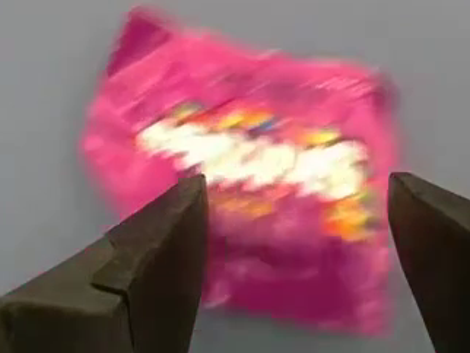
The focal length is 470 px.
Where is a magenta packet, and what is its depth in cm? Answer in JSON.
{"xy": [247, 185], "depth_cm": 11.7}
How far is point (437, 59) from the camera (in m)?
0.157
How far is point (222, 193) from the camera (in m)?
0.116
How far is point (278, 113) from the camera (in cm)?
12.7
